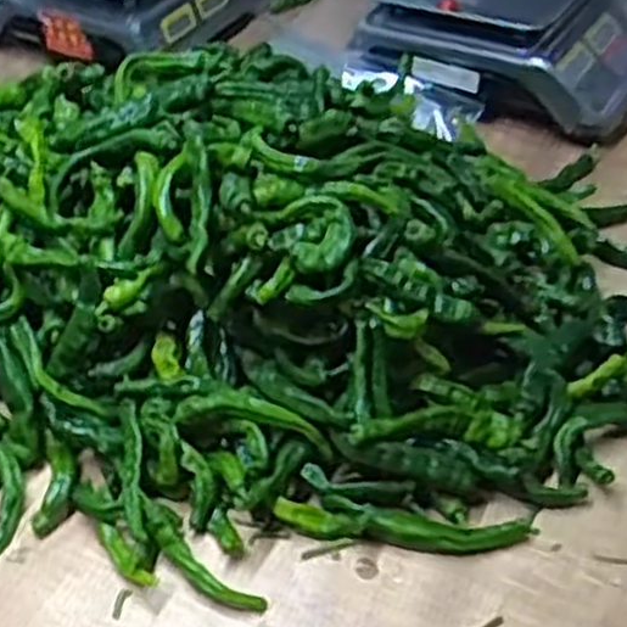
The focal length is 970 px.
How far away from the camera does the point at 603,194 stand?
1.112m

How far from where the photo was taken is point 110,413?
2.649ft

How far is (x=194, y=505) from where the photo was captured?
76.3 centimetres

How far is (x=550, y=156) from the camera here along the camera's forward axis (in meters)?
1.170

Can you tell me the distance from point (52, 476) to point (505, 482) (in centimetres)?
36.7

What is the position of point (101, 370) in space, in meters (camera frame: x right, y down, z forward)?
(-0.183, 0.049, 0.818)

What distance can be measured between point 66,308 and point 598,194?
0.603 meters

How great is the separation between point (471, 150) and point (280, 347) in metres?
0.444

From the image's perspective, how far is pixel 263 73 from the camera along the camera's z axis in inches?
46.48

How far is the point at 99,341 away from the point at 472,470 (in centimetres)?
32.5

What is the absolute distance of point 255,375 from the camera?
81.4 centimetres

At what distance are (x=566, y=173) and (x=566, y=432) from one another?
1.351ft

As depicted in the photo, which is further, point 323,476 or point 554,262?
point 554,262

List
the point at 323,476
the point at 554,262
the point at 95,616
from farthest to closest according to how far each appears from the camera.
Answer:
the point at 554,262, the point at 323,476, the point at 95,616

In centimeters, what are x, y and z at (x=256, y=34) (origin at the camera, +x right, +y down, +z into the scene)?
(-8.0, -37.7, 134.0)

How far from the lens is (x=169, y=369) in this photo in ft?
2.688

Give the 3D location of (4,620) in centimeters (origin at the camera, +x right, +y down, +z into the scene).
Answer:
(-23.7, 23.6, 70.8)

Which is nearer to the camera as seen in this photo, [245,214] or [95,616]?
[95,616]

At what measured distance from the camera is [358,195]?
83.0cm

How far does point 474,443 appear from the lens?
789mm

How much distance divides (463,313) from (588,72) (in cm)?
50.3

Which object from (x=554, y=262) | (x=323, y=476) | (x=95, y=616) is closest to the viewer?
(x=95, y=616)
